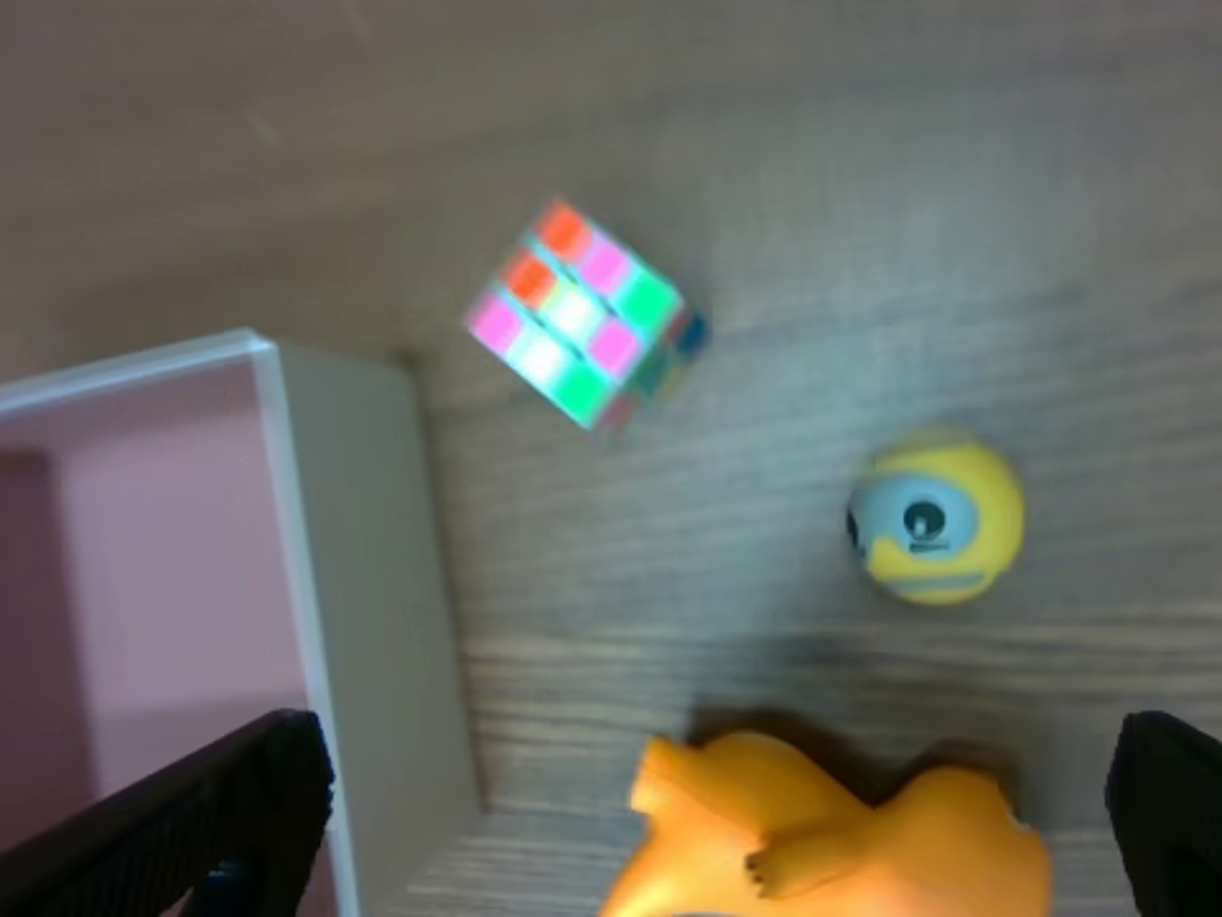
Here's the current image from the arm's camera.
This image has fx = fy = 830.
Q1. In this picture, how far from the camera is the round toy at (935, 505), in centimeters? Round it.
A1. 26

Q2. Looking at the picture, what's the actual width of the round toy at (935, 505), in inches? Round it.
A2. 2

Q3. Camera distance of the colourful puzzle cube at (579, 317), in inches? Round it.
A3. 11

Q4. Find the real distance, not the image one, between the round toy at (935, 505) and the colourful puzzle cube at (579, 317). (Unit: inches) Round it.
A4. 5

